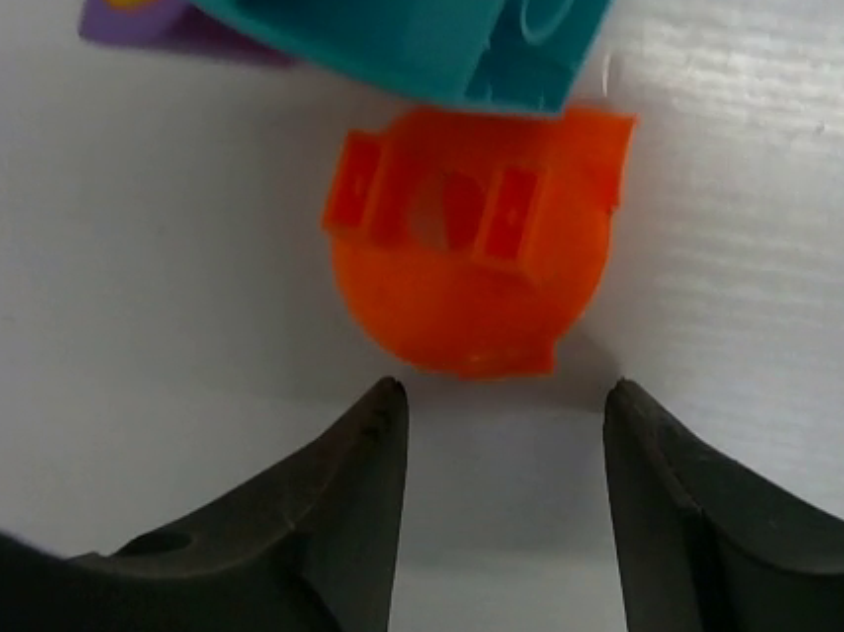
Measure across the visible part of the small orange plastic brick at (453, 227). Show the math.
Real size ≈ 4.3 cm
Edges: (329, 203), (606, 258)
Size in the image = √((606 - 329)² + (258 - 203)²) = 282 px
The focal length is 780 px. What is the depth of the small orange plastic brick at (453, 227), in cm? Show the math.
Distance = focal length × real size / size in the image = 780 × 4.3 / 282 = 11.9 cm
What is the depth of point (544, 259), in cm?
11.7
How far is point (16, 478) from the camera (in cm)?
16.0
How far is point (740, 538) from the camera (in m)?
0.073
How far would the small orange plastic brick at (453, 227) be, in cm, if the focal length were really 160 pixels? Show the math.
Distance = focal length × real size / size in the image = 160 × 4.3 / 282 = 2.4 cm
